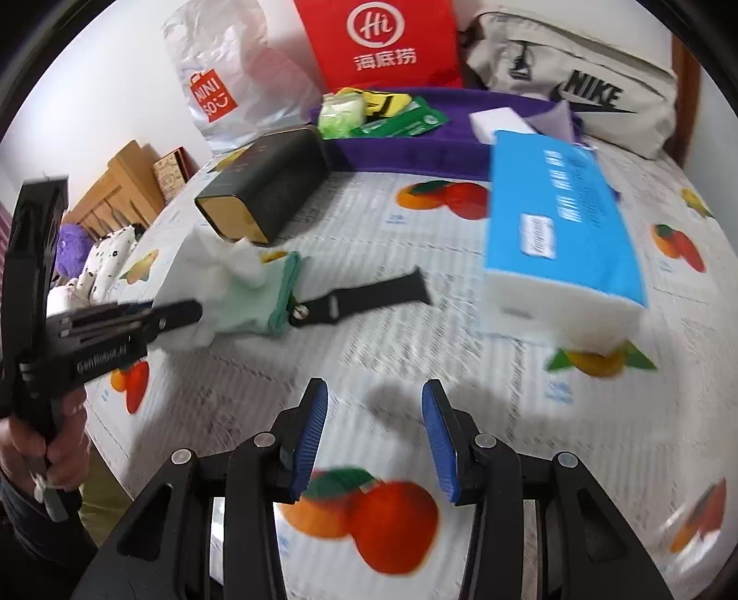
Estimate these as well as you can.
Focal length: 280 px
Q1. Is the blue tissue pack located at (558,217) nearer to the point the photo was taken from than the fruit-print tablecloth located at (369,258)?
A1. yes

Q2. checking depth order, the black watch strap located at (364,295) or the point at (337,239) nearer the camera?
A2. black watch strap located at (364,295)

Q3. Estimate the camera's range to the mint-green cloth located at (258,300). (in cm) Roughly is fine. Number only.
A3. 19

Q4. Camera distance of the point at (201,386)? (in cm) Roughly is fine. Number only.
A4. 17

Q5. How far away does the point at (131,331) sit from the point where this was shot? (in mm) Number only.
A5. 107

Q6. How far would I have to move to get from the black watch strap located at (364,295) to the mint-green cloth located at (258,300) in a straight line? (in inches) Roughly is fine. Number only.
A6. 3

